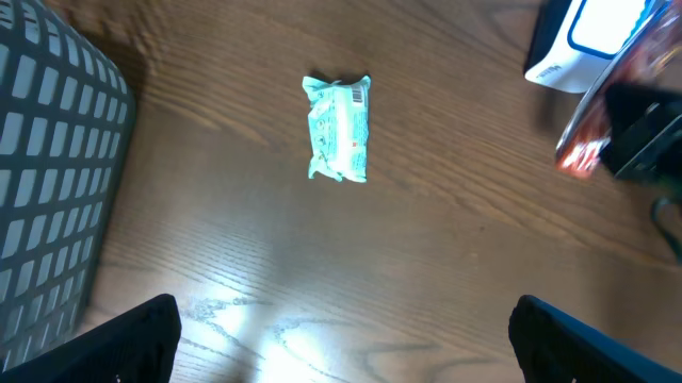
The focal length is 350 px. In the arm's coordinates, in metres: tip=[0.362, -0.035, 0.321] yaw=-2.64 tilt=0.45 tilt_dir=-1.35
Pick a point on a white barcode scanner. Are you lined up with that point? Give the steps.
White barcode scanner: pixel (586, 28)
Going straight down, the gripper lands at: (304, 210)
Gap right in the image ≈ 0.300 m
Gap up in the image ≈ 0.205 m
Image right, in the arm's axes = (cos(yaw), sin(yaw)) = (cos(-2.64), sin(-2.64)) = (-0.877, -0.481)
Image up, in the arm's axes = (-sin(yaw), cos(yaw)) = (0.481, -0.877)
Move = gap right * image right + gap up * image up = 0.300 * (-0.877, -0.481) + 0.205 * (0.481, -0.877) = (-0.164, -0.324) m
Target = tip + move = (0.362, -0.035) + (-0.164, -0.324) = (0.198, -0.359) m
Distance to move = sqrt((-0.164)^2 + (-0.324)^2) = 0.363 m
Lined up (within 0.02 m)? 0.363 >= 0.02, so no
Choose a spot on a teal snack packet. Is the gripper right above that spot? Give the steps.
Teal snack packet: pixel (339, 101)
Going straight down, the gripper lands at: (304, 210)
Gap right in the image ≈ 0.037 m
Gap up in the image ≈ 0.125 m
Image right, in the arm's axes = (cos(yaw), sin(yaw)) = (cos(-2.64), sin(-2.64)) = (-0.877, -0.481)
Image up, in the arm's axes = (-sin(yaw), cos(yaw)) = (0.481, -0.877)
Move = gap right * image right + gap up * image up = 0.037 * (-0.877, -0.481) + 0.125 * (0.481, -0.877) = (0.028, -0.127) m
Target = tip + move = (0.362, -0.035) + (0.028, -0.127) = (0.390, -0.162) m
Distance to move = sqrt(0.028^2 + (-0.127)^2) = 0.130 m
Lined up (within 0.02 m)? 0.130 >= 0.02, so no
